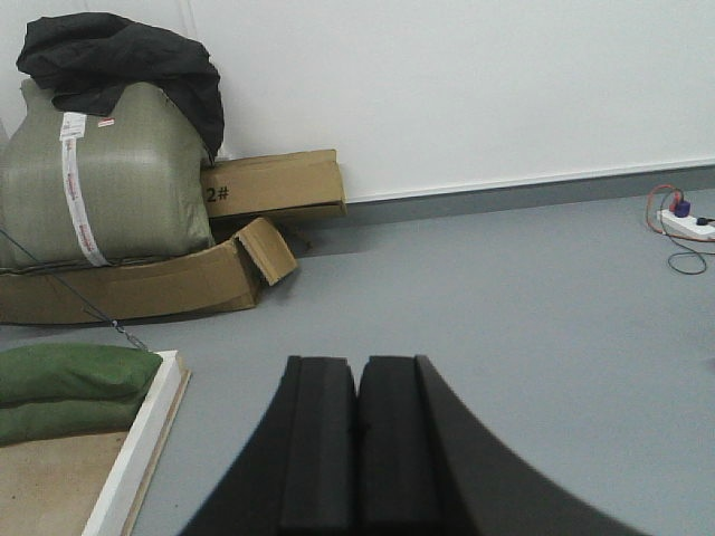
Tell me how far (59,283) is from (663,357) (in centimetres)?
174.3

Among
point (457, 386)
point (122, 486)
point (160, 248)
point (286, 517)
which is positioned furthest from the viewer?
point (160, 248)

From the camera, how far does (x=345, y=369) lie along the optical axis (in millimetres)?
123

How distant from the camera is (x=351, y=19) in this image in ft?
6.35

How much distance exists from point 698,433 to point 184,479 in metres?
1.12

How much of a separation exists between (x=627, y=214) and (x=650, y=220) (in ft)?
0.28

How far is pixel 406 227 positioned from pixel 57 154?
4.100ft

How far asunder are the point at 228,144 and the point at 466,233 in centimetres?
98.1

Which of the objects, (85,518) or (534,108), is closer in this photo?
(85,518)

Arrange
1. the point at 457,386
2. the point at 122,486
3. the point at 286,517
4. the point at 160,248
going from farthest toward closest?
the point at 160,248
the point at 457,386
the point at 122,486
the point at 286,517

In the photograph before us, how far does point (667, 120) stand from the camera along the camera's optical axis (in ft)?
6.91

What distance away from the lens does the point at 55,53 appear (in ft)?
5.61

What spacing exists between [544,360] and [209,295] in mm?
1019

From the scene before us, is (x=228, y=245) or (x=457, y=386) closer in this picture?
(x=457, y=386)

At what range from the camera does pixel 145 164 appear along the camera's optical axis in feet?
5.43

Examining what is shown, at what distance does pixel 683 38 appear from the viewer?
1.97 m

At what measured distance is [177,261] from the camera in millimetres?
1690

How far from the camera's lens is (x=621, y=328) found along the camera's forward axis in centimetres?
153.5

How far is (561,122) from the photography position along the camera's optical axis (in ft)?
6.90

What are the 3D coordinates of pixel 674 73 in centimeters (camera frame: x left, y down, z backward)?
(-114.3, -64.2, -202.3)

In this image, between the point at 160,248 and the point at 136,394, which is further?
the point at 160,248

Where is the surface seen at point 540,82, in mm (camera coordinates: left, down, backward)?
(-664, -614, -2032)

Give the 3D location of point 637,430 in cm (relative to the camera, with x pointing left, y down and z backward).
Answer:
(-61.2, 39.5, -122.6)
